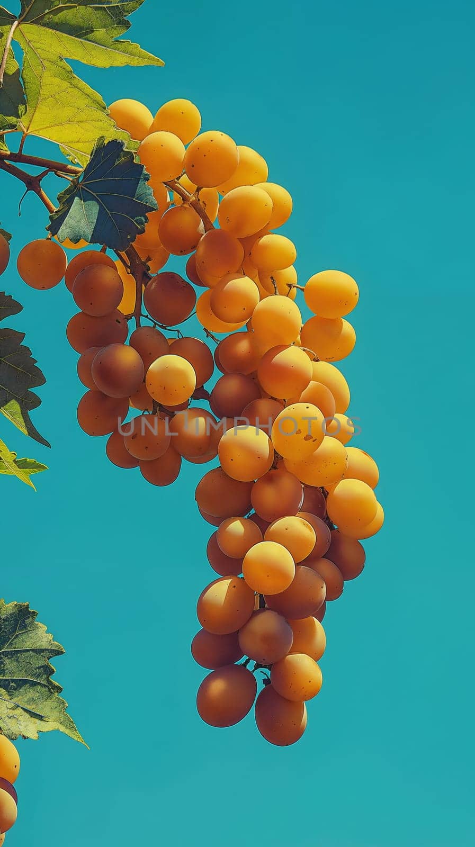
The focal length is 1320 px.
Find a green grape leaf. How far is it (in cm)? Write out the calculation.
Position in the image: (105, 200)
Edge pixels: (74, 242), (134, 159)
Span in the image = sqrt((134 - 74)^2 + (242 - 159)^2) = 102 px
Real span ≈ 3.5 cm
Depth = focal length * real span / span in the image = 1320 * 3.5 / 102 = 45.3 cm
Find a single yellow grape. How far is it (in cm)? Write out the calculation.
Position in the image: (321, 464)
Edge pixels: (295, 475), (346, 453)
Span in the image = sqrt((346 - 295)^2 + (475 - 453)^2) = 56 px
Real span ≈ 1.9 cm
Depth = focal length * real span / span in the image = 1320 * 1.9 / 56 = 44.8 cm
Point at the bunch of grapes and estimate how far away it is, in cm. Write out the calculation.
Position in the image: (247, 415)
Edge pixels: (160, 110), (302, 730)
Span in the image = sqrt((302 - 160)^2 + (730 - 110)^2) = 636 px
Real span ≈ 22.6 cm
Depth = focal length * real span / span in the image = 1320 * 22.6 / 636 = 46.9 cm
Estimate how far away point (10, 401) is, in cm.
45.6
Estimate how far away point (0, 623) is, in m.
0.426
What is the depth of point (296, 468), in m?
0.463
